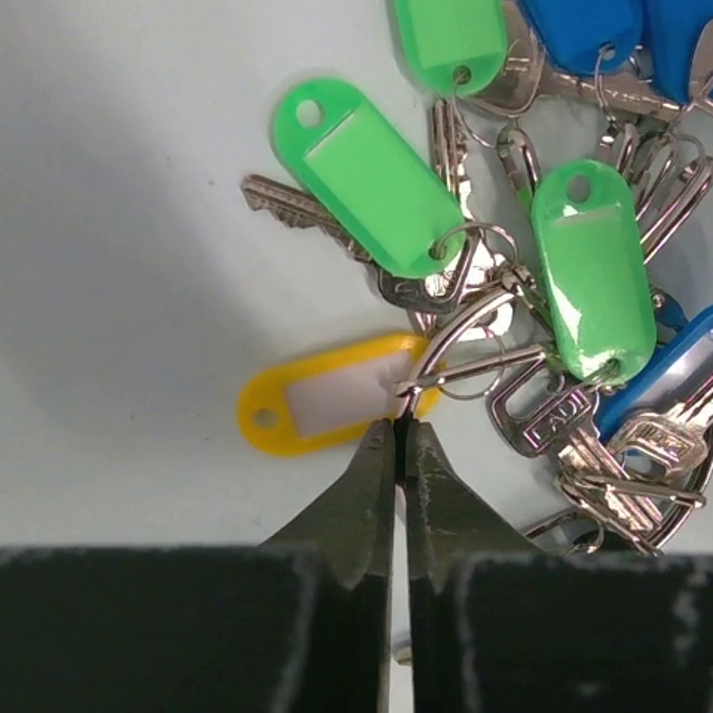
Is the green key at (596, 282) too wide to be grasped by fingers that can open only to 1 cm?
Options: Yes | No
Yes
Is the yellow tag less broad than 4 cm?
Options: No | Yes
Yes
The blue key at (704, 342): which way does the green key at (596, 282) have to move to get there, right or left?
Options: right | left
right
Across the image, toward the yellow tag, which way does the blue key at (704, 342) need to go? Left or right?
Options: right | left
left
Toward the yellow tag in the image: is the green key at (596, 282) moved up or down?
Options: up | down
down
